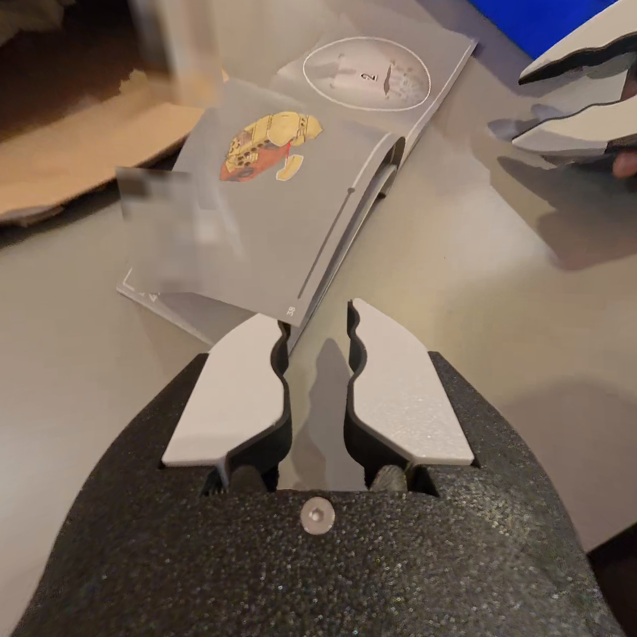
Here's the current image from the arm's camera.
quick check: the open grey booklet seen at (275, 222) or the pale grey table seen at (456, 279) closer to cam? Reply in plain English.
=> Comparing the open grey booklet seen at (275, 222) with the pale grey table seen at (456, 279), the nearer to the camera is the open grey booklet.
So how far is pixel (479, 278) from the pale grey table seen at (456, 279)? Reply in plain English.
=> In the real scene, pixel (479, 278) and the pale grey table seen at (456, 279) are separated by 1.6 centimeters, point to point.
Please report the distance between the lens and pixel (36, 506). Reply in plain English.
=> The camera is separated from pixel (36, 506) by 15.3 centimeters.
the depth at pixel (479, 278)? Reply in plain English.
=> Pixel (479, 278) sits 19.3 centimeters from the camera.
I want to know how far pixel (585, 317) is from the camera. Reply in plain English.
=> The distance between the lens and pixel (585, 317) is 18.4 centimeters.
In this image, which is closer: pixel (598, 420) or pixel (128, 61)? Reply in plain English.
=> In the comparison between pixel (598, 420) and pixel (128, 61), the closer to the camera is pixel (598, 420).
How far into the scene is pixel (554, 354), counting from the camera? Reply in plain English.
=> Measured from the camera, pixel (554, 354) is 17.7 centimeters away.
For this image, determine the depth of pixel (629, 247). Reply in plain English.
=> In this image, the depth of pixel (629, 247) is roughly 20.0 centimeters.
